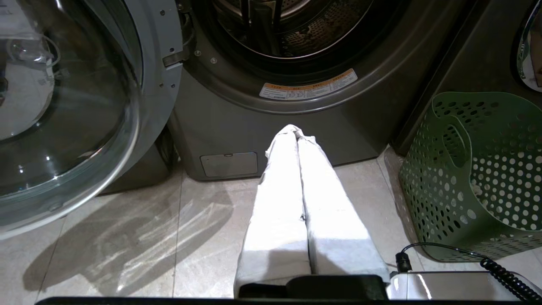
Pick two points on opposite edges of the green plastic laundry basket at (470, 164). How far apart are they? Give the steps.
True span: about 39.4 cm
Edge pixels: (470, 92), (470, 250)
Apparent span = 250 - 92 = 158 px
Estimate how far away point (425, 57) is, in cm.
63.6
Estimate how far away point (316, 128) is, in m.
0.744
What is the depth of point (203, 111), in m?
0.634
